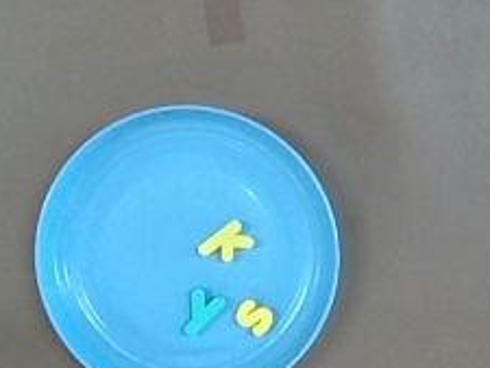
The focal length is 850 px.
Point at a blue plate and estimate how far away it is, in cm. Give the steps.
Location: (136, 205)
Opposite edges: (35, 256), (338, 256)
Size in the image = 338 - 35 = 303 px
True size: about 19.7 cm
Depth = focal length * true size / size in the image = 850 * 19.7 / 303 = 55.3 cm
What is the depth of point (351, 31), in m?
0.556
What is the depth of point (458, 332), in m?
0.578
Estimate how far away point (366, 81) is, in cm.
56.0
